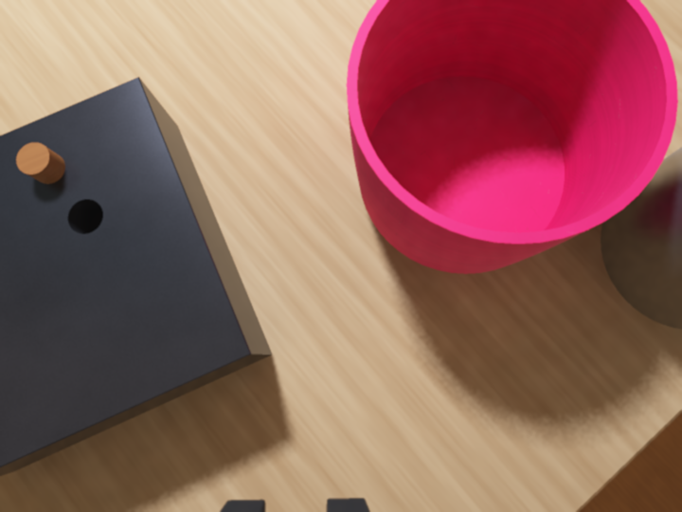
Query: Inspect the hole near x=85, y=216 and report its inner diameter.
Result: 1.6 cm.
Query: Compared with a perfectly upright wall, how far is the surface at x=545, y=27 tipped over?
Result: 2 deg.
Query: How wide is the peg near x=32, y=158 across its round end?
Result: 1.5 cm.
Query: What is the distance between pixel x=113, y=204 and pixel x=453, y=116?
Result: 18.3 cm.
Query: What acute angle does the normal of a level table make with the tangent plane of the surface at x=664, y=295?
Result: 1 deg.
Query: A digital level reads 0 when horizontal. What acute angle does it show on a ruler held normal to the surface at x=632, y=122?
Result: 2 deg.
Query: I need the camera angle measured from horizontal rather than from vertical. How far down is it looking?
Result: 79 deg.
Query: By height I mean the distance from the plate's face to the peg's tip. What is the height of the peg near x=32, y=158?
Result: 1.3 cm.
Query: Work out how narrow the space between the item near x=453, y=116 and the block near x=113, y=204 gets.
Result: 7.5 cm.
